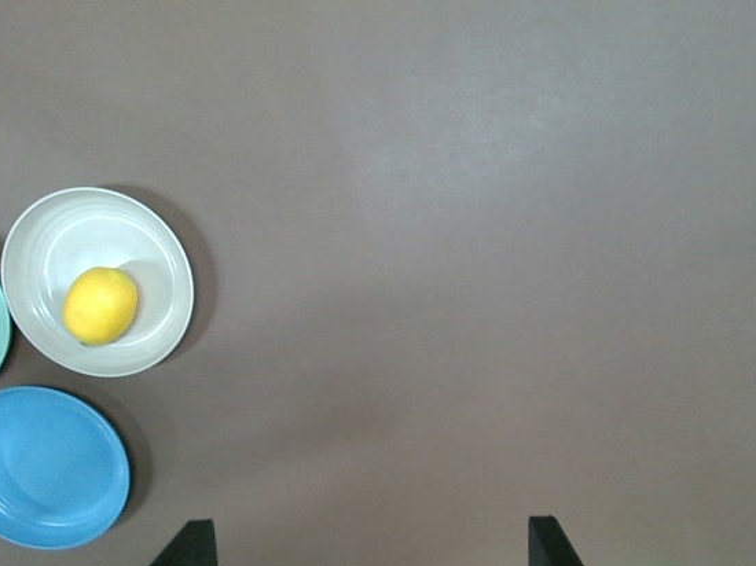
Q: To reach the lemon, which vertical direction in the picture must the blue plate at x=46, y=460 travel?
A: Up.
Q: With fingers that open to 4cm, is the lemon too wide for the gripper to close around it? Reply YES or NO.
A: YES.
Q: In which horizontal direction must the lemon be translated to be centred in the frame?
A: Right.
